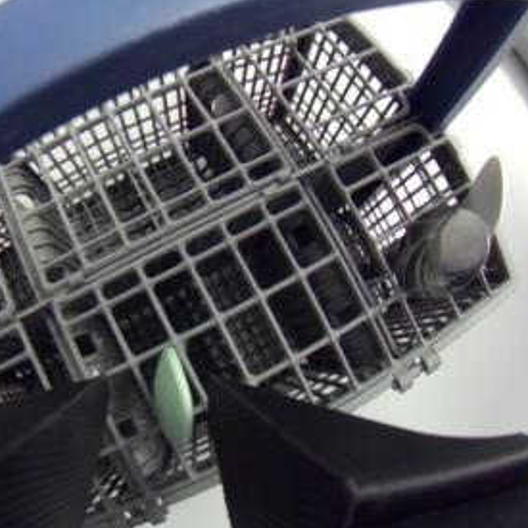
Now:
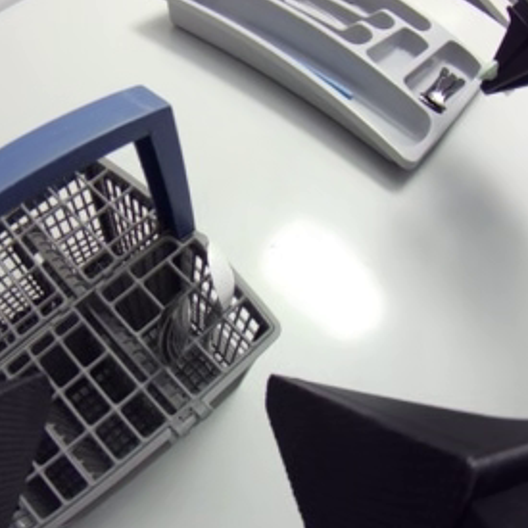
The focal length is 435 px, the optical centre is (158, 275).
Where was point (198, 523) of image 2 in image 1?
hidden
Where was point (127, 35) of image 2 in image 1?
out of view
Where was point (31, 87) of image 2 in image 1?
out of view
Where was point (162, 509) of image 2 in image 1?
hidden
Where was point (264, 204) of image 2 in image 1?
hidden
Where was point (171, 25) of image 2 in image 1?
out of view
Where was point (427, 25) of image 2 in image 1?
out of view
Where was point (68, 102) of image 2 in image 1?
out of view
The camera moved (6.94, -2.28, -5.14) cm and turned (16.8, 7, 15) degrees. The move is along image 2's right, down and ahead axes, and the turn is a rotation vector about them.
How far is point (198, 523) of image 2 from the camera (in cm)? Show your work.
Same point in image 1: hidden, so can't triangulate
Depth ≈ 25.6 cm
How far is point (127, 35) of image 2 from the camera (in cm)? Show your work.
Same point in image 1: out of view, so can't triangulate
Depth ≈ 48.2 cm
